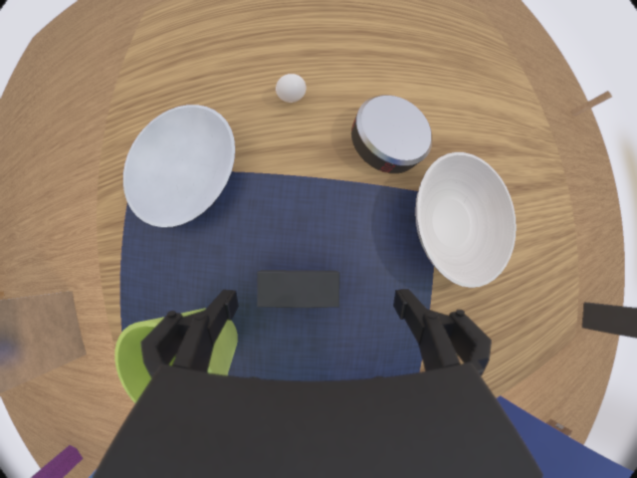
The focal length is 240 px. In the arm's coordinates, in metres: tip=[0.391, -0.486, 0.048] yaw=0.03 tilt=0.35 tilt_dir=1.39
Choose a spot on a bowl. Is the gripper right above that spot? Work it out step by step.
Bowl: pixel (178, 165)
Spot straight below the gripper: (308, 283)
Offset right in the image ≈ -0.140 m
Offset up in the image ≈ 0.119 m
Image right, in the arm's axes = (cos(yaw), sin(yaw)) = (cos(0.03), sin(0.03)) = (1.000, 0.030)
Image up, in the arm's axes = (-sin(yaw), cos(yaw)) = (-0.030, 1.000)
Move = offset right × image right + offset up × image up = -0.140 × (1.000, 0.030) + 0.119 × (-0.030, 1.000) = (-0.144, 0.115) m
Target = tip + move = (0.391, -0.486) + (-0.144, 0.115) = (0.247, -0.371) m
Distance to move = √((-0.144)² + 0.115²) = 0.184 m
Lined up (within 0.02 m)? 0.184 ≥ 0.02, so no
